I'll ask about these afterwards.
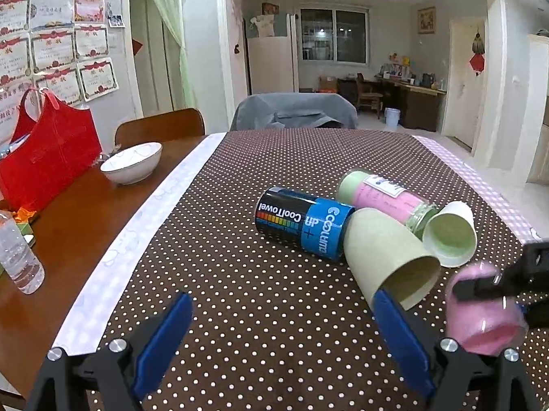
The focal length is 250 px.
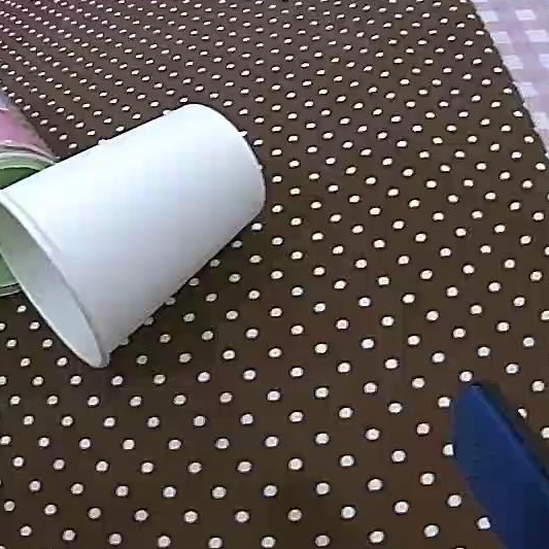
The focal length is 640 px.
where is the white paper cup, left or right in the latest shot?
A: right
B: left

B

